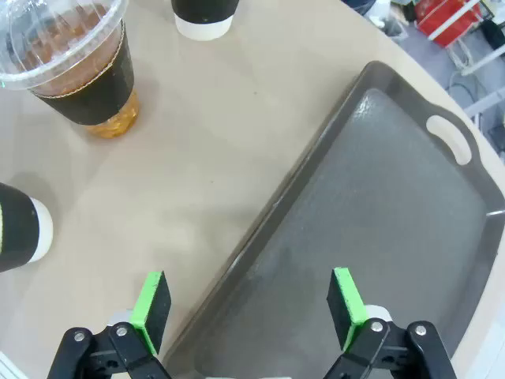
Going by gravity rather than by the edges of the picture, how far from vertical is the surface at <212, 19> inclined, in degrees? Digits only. 5
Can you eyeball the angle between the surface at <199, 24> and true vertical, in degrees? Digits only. 6
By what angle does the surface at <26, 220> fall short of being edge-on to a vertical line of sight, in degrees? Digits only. 5
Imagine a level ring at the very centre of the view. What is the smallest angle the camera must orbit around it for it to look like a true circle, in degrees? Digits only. 13
